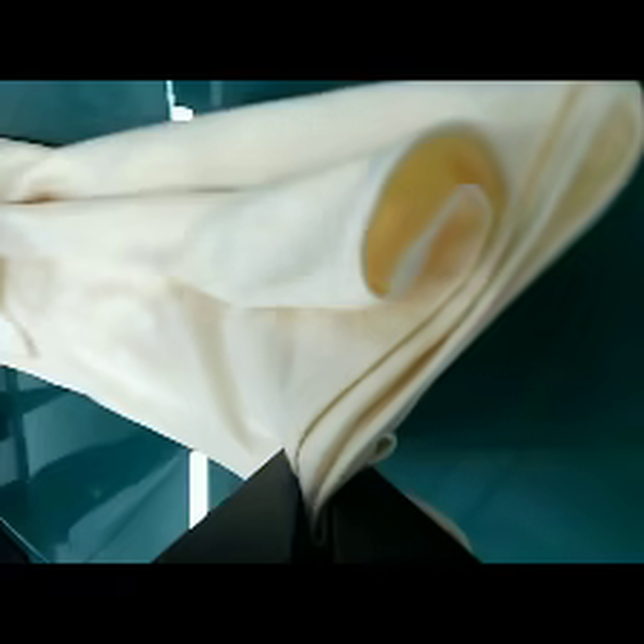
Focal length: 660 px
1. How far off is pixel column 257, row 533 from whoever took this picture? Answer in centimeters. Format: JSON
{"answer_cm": 11.3}
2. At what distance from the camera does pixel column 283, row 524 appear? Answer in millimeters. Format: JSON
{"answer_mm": 118}
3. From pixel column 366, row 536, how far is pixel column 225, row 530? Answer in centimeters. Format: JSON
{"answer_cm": 2.4}
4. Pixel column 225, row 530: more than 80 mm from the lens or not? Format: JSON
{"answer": true}
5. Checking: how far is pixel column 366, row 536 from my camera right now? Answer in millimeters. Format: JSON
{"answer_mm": 111}
